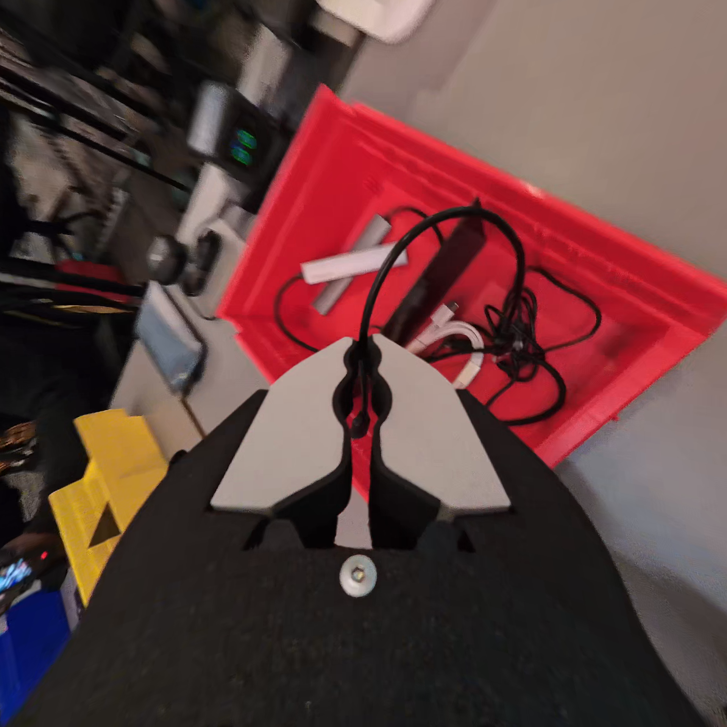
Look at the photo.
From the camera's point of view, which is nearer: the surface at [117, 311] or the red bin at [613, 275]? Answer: The red bin at [613, 275], I think.
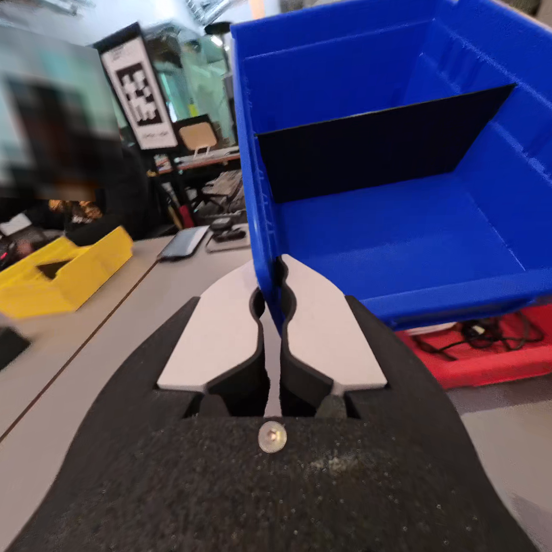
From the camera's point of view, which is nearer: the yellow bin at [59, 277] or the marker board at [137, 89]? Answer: The yellow bin, I think.
